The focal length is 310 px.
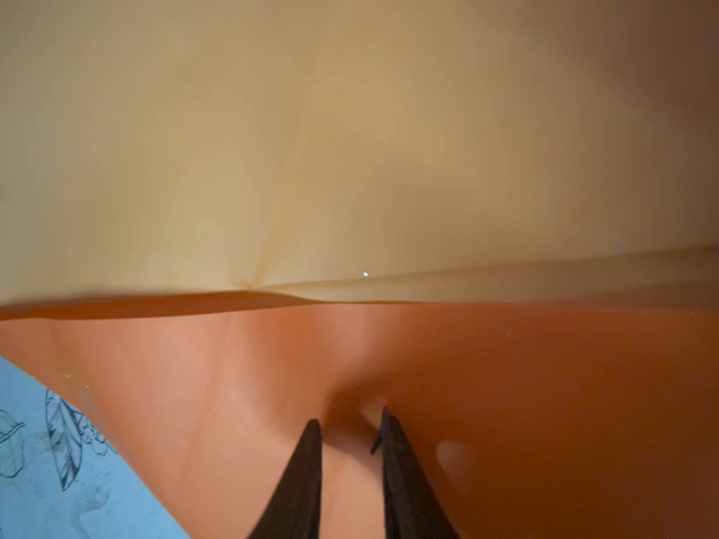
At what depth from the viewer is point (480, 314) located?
8.4cm

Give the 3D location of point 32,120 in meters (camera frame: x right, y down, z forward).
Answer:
(-0.126, -0.054, 0.113)

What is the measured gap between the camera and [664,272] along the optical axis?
0.242 feet

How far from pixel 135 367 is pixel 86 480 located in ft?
0.25

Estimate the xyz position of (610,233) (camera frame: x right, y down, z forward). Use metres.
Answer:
(0.060, -0.008, 0.075)

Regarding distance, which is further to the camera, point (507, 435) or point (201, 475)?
point (201, 475)

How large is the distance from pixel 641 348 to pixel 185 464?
153mm

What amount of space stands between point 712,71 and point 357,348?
10.1 centimetres

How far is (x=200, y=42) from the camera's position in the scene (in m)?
0.09

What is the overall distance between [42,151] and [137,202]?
0.05 metres

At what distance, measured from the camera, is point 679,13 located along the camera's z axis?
6.6 centimetres

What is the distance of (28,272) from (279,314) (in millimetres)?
122

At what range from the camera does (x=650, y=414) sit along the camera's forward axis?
0.08 metres

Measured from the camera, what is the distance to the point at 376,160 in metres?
0.08

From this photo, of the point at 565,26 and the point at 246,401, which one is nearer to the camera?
the point at 565,26

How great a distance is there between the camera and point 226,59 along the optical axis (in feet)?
0.29

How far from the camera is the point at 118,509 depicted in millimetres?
140

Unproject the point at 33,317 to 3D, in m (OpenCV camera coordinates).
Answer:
(-0.138, 0.019, 0.126)

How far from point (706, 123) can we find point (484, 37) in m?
0.05

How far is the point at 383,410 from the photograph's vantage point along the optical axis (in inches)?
3.73

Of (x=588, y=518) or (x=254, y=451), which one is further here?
(x=254, y=451)
